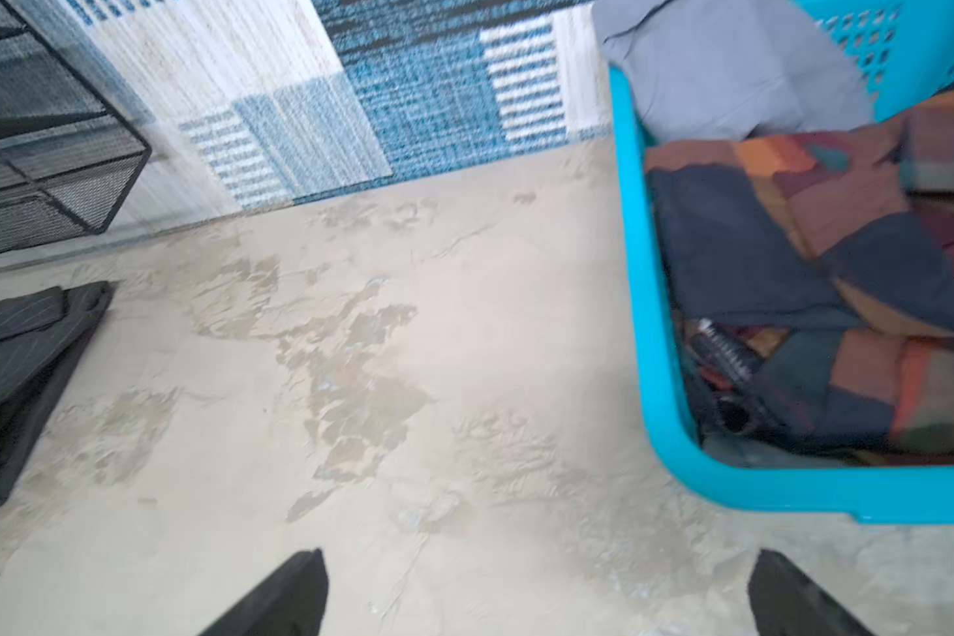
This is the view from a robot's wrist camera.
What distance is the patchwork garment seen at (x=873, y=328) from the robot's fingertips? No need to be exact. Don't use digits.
two hundred two millimetres
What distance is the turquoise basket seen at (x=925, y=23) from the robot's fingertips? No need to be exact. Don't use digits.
four hundred forty-nine millimetres
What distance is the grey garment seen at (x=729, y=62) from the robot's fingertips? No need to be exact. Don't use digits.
three hundred fifty-two millimetres
